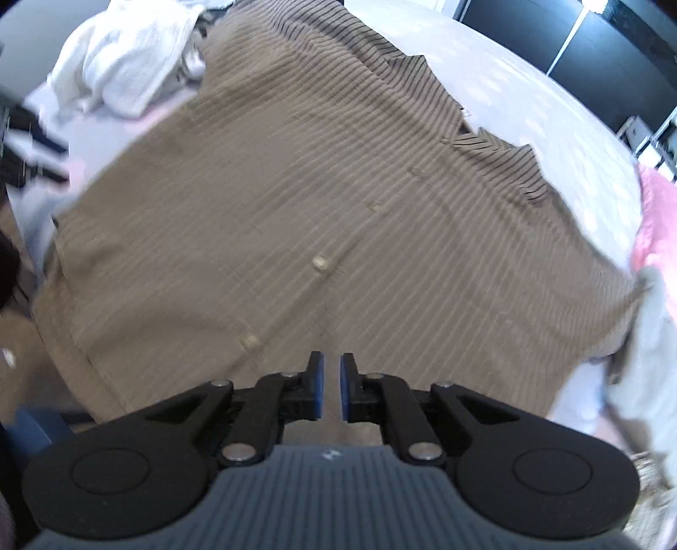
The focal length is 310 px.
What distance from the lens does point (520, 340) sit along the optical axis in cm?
33.7

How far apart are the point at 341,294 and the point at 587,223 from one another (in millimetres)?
579

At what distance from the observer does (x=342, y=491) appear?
45 millimetres

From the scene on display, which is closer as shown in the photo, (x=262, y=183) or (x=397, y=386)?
(x=397, y=386)

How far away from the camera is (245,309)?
0.288 metres

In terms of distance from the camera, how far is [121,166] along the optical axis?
308 mm

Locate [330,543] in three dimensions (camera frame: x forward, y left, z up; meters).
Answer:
(0.034, 0.000, -0.039)

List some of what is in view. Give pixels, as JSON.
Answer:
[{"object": "pink pillow", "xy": [655, 221]}, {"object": "dark wardrobe", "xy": [593, 56]}]

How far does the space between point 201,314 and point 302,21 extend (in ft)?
1.642

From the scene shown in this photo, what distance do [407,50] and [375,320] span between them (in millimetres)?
786

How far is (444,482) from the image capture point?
0.045m

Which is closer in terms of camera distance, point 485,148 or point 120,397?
point 120,397

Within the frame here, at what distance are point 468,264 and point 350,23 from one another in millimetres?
446

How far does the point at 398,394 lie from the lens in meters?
0.082

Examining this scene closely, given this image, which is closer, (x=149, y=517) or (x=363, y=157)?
(x=149, y=517)

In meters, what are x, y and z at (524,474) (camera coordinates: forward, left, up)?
(0.043, -0.036, -0.037)

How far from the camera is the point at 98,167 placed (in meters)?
0.339

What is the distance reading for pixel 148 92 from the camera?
346 mm
